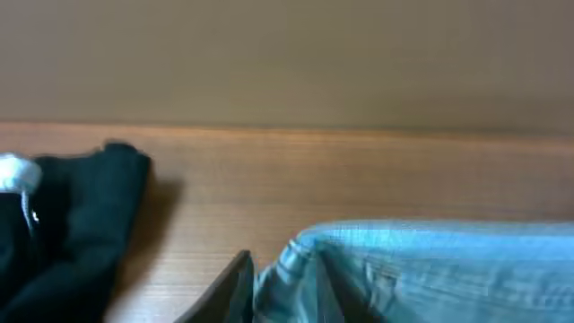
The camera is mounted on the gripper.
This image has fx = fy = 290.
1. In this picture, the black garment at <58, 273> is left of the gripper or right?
left
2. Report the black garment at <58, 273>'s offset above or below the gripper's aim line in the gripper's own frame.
Down 3.4 inches
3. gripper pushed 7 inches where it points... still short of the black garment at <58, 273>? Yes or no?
No
